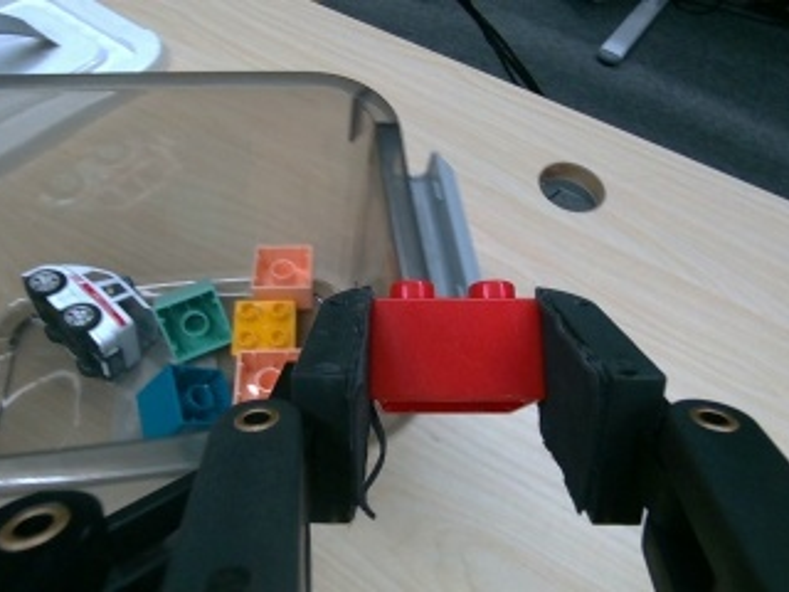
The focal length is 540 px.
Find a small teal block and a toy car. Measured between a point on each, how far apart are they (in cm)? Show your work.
Small teal block: pixel (188, 312), depth ~ 27.7 cm
Toy car: pixel (92, 307), depth ~ 25.2 cm
Difference in the image plane ~ 3.6 cm
Depth difference = 27.7 - 25.2 = 2.5 cm
Total distance = sqrt(difference in the image plane**2 + depth difference**2) = sqrt(3.6**2 + 2.5**2) = 4.4 cm
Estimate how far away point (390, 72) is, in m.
0.44
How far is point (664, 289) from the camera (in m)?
0.35
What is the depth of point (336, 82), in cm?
22.4
